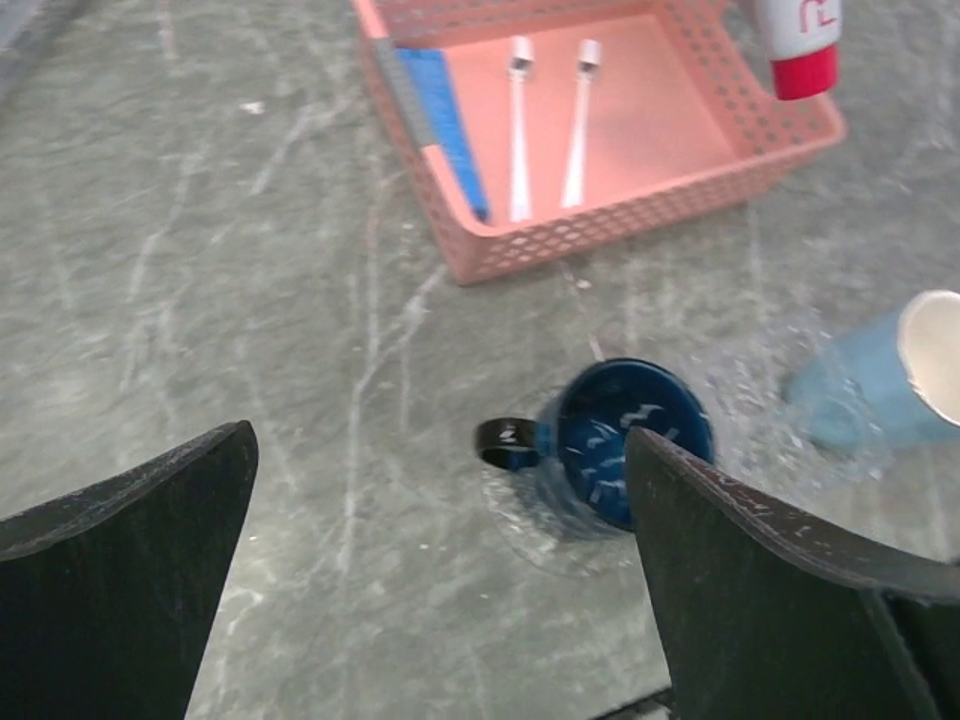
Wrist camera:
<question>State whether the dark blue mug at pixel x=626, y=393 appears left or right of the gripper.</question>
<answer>Right.</answer>
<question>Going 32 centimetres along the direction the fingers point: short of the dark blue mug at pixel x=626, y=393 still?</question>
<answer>No.</answer>
